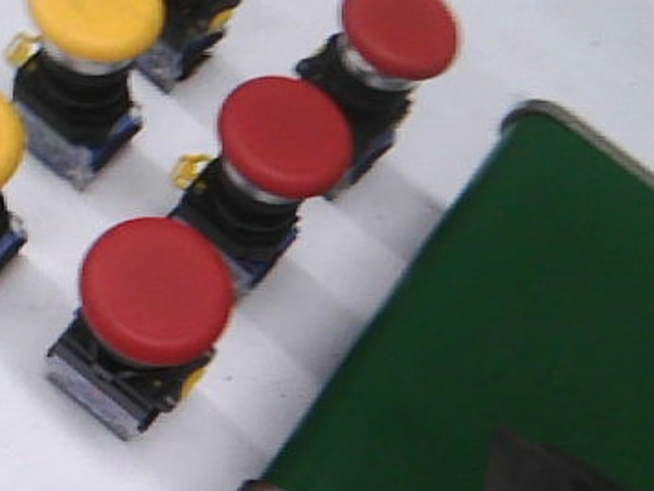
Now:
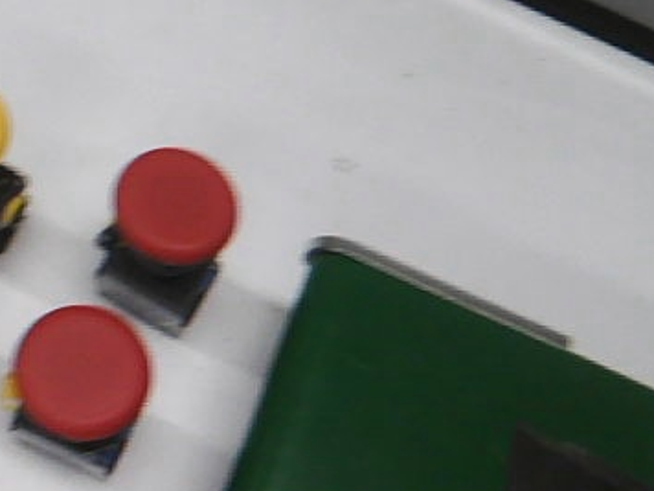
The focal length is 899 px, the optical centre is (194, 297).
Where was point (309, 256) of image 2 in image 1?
[507, 122]
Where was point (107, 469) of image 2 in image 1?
[254, 279]
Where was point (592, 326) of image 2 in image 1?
out of view
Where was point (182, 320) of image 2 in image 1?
[355, 174]
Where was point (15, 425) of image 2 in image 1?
[180, 207]
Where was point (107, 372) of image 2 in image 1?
[309, 141]
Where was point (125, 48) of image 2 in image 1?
out of view
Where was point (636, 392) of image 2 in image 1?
out of view
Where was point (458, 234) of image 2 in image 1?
hidden
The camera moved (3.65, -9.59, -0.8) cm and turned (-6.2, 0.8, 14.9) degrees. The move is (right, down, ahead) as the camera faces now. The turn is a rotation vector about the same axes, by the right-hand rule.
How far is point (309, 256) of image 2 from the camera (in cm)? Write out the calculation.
Same point in image 1: (507, 122)
Lens distortion: small
With the camera's turn undone = (507, 122) rotated by (6.2, -0.8, -14.9) degrees = (433, -56)
Parallax in y = -56 - 256 = -312 px
Pixels from centre = -56 - 297 = -353 px
Depth = (focal length * move down - pixels from centre * move ahead) / parallax = (899 * (-9.59) - (-353) * (-0.8)) / (-312) = (-8621.41 - 282.4) / (-312) = -8903.81 / (-312) = 28.5 cm
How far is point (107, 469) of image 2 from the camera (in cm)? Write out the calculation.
Same point in image 1: (254, 279)
Lens distortion: small
With the camera's turn undone = (254, 279) rotated by (6.2, -0.8, -14.9) degrees = (223, 169)
Parallax in y = 169 - 469 = -300 px
Pixels from centre = 169 - 297 = -128 px
Depth = (focal length * move down - pixels from centre * move ahead) / parallax = (899 * (-9.59) - (-128) * (-0.8)) / (-300) = (-8621.41 - 102.4) / (-300) = -8723.81 / (-300) = 29.1 cm
